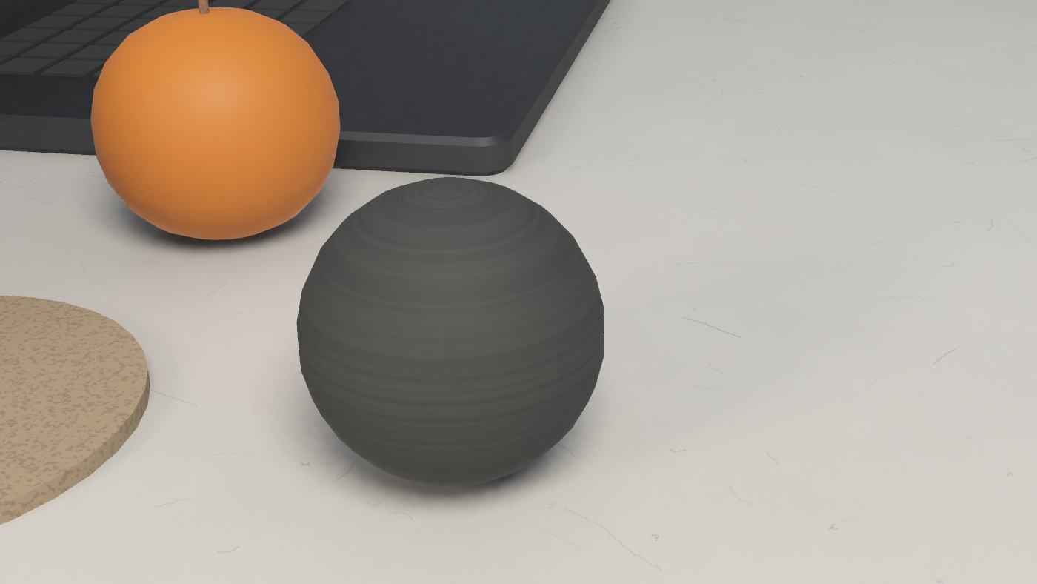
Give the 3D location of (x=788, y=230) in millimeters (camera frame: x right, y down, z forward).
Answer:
(72, -16, 367)

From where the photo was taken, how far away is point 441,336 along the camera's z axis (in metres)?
0.227

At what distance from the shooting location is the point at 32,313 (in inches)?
12.67

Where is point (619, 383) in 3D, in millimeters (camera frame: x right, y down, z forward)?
(22, 20, 294)

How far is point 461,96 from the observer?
439 mm

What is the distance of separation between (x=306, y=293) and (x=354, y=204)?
5.79 inches

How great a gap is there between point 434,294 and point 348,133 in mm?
192

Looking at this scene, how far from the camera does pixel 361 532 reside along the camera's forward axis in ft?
0.812

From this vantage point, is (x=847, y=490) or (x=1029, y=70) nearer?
(x=847, y=490)

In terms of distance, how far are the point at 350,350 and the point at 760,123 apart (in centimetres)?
24.8

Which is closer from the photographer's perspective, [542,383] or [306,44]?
[542,383]

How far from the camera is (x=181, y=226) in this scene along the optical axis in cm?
35.0

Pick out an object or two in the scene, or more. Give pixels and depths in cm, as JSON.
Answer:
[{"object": "ball", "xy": [451, 331], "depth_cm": 22.7}]

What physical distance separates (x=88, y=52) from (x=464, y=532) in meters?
0.312

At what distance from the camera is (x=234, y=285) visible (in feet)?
1.125

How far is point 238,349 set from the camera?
31.2 cm

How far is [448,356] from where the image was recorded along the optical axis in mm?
227

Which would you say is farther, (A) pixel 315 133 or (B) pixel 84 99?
(B) pixel 84 99
